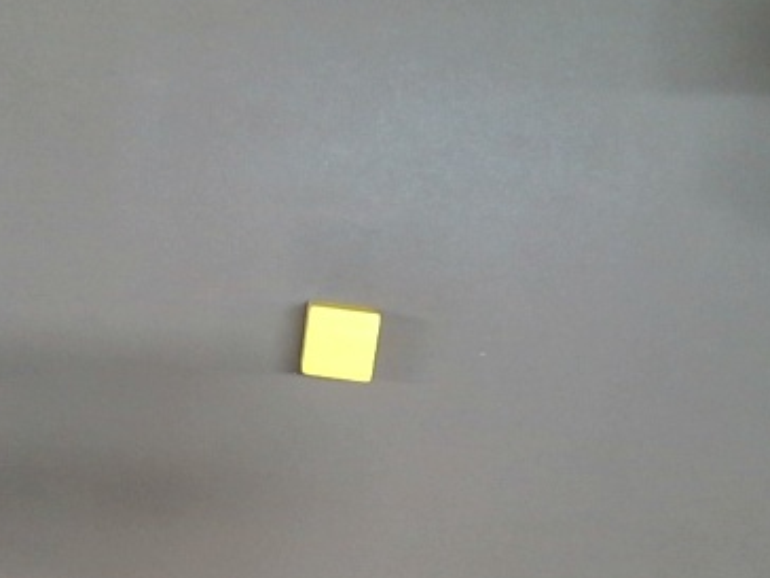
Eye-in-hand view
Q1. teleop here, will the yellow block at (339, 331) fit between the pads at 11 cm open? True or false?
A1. true

